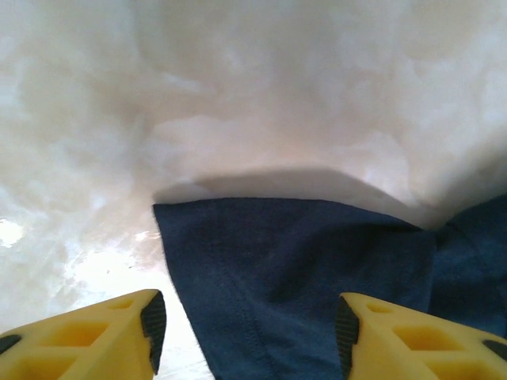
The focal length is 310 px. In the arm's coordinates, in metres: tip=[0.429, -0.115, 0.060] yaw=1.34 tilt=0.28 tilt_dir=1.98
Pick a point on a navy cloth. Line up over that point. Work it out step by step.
Navy cloth: at (261, 268)
Where the gripper would land: (228, 247)
Error right in the picture ≈ 0.014 m
Error up in the picture ≈ -0.010 m
Picture right, in the arm's axes = (cos(yaw), sin(yaw)) = (cos(1.34), sin(1.34)) = (0.229, 0.973)
Picture up, in the arm's axes = (-sin(yaw), cos(yaw)) = (-0.973, 0.229)
Move = error right * picture right + error up * picture up = 0.014 * (0.229, 0.973) + (-0.010) * (-0.973, 0.229) = (0.013, 0.011) m
New position = tip + move = (0.429, -0.115) + (0.013, 0.011) = (0.442, -0.104) m
Distance to move = sqrt(0.013^2 + 0.011^2) = 0.017 m
Lined up before moving (within 0.02 m)? 0.017 < 0.02, so yes
